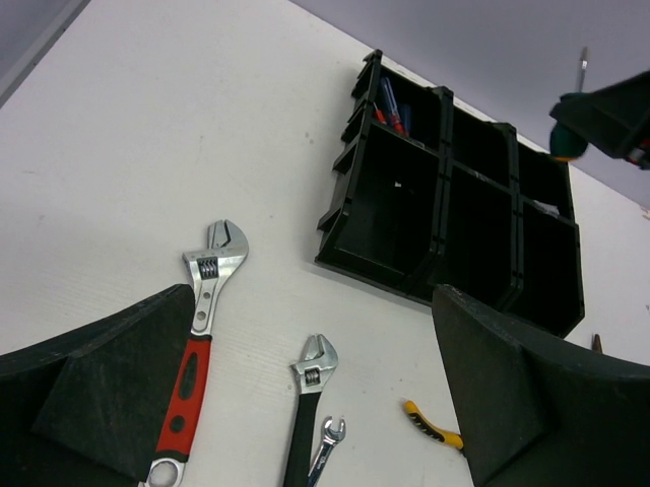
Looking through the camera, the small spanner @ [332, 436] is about 395 millimeters away.
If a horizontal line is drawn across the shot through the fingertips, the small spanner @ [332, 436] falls below it.
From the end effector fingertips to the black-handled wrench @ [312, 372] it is 277 millimeters.
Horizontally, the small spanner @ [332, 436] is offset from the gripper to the right.
